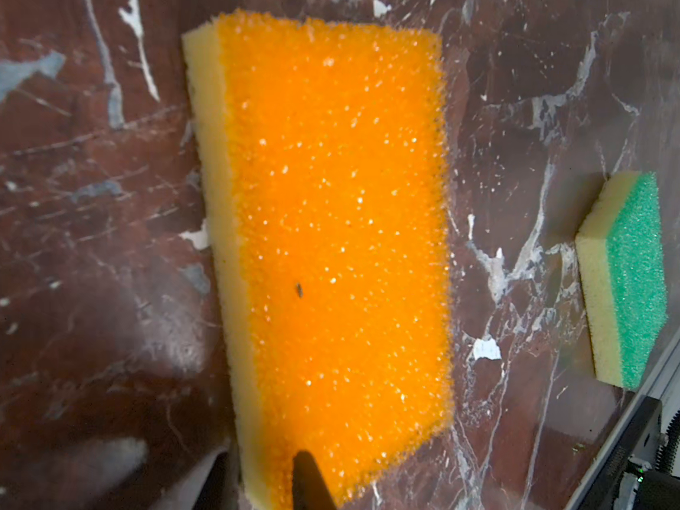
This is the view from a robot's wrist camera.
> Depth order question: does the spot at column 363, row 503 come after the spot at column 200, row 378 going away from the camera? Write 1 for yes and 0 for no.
1
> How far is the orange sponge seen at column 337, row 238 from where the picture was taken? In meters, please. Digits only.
0.097
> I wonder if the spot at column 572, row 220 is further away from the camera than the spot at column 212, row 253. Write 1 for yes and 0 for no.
1
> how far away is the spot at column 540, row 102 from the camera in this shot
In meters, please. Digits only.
0.216
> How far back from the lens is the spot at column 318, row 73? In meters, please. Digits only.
0.089
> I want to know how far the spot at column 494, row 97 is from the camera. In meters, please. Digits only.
0.184
